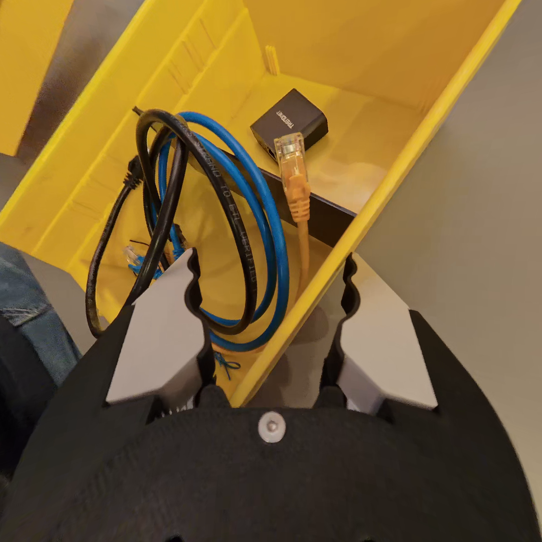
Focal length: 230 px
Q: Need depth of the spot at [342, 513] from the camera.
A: 0.039 m.
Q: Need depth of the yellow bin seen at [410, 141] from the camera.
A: 0.096 m.
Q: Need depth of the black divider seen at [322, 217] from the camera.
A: 0.149 m.
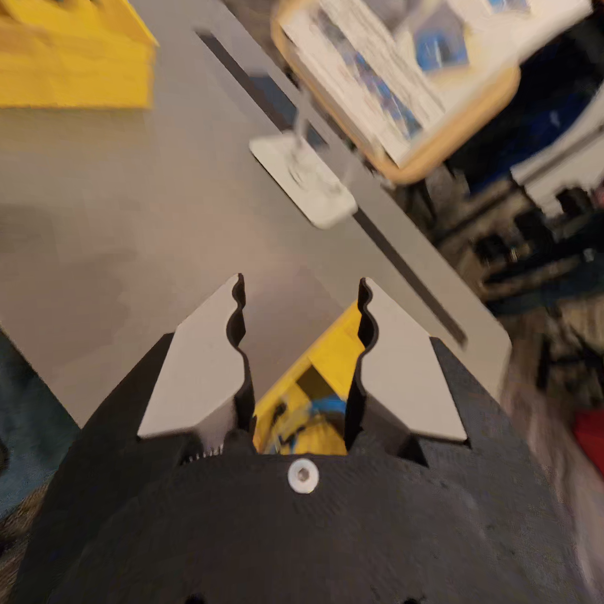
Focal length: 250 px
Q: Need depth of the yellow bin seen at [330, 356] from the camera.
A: 0.410 m.
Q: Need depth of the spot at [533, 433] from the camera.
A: 1.651 m.
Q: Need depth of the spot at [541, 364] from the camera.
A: 2.005 m.
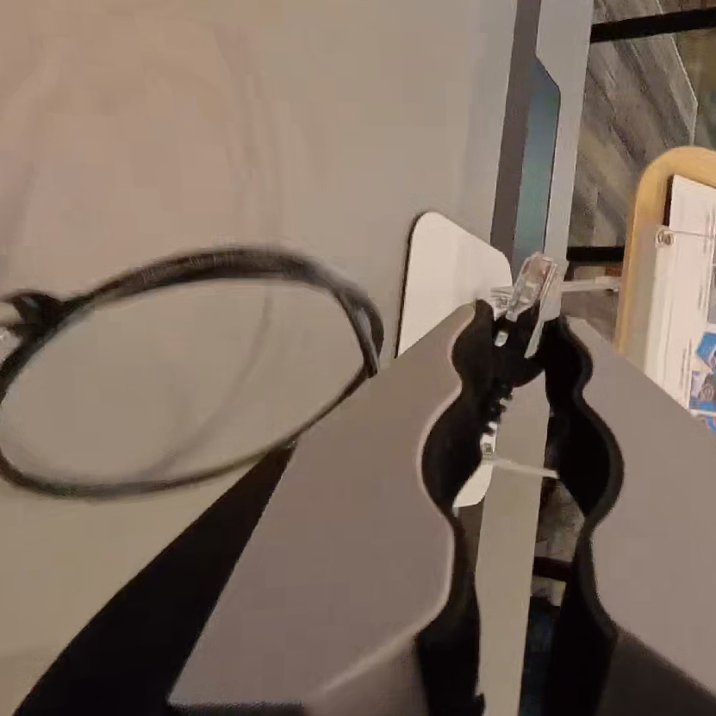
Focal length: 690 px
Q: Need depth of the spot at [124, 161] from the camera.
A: 0.337 m.
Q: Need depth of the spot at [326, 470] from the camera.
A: 0.094 m.
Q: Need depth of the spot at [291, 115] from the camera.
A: 0.414 m.
